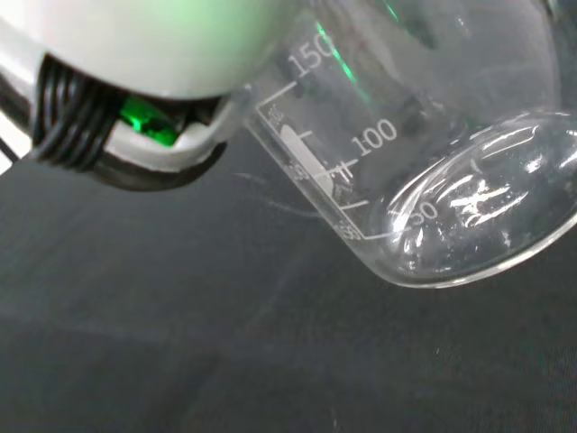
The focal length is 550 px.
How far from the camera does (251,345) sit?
0.240 metres

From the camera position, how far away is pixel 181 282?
30.4cm

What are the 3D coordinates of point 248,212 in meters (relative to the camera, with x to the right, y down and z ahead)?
(-0.026, -0.003, 0.333)

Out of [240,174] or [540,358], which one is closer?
[540,358]

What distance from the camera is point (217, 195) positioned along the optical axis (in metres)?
0.368

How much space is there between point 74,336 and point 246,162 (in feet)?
0.525

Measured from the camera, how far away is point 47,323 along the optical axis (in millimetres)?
330

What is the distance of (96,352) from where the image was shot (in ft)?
0.939

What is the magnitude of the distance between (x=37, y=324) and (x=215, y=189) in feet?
0.449

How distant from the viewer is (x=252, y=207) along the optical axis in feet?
1.104

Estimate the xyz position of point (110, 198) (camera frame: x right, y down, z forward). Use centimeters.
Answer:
(-14.5, -1.6, 44.3)

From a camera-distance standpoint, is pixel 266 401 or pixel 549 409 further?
pixel 266 401

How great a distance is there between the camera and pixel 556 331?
185mm

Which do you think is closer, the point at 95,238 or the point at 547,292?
the point at 547,292

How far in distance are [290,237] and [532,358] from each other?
0.142 meters

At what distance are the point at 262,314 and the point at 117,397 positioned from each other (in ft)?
0.246

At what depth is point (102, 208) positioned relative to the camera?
1.422 ft
